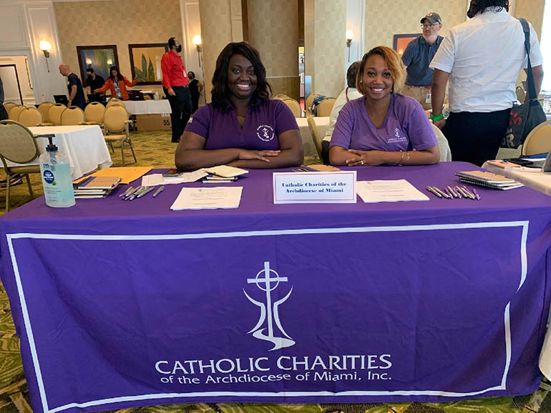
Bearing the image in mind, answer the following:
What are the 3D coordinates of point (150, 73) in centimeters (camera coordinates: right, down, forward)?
(-334, -355, 1103)

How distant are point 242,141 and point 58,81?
1081 cm

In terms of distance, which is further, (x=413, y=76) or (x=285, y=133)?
(x=413, y=76)

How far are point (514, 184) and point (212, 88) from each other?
1420 millimetres

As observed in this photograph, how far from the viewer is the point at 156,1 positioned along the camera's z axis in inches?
420

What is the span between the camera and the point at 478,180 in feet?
4.53

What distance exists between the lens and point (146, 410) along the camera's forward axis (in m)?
1.39

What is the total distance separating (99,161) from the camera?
4559 millimetres

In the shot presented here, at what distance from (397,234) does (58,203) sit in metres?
1.03

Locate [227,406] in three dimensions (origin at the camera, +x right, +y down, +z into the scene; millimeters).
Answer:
(-164, 679, 1400)

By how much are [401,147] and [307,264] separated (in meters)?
0.94

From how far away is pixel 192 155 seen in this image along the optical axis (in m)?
1.89

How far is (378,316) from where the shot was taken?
1.29 m

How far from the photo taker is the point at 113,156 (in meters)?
6.78

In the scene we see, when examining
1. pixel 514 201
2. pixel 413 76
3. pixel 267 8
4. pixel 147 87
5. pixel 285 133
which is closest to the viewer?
pixel 514 201

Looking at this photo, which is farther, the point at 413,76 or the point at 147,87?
the point at 147,87

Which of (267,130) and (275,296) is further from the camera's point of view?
(267,130)

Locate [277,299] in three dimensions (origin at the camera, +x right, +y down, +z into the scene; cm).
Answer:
(1, 28, 126)

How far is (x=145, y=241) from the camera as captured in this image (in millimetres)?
1194

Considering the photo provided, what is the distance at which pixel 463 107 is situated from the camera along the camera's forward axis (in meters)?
2.36

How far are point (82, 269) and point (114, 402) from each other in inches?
19.4

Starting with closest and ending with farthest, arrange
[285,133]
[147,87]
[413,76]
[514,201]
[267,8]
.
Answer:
[514,201]
[285,133]
[413,76]
[267,8]
[147,87]

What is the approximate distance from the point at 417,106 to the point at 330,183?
0.94 metres
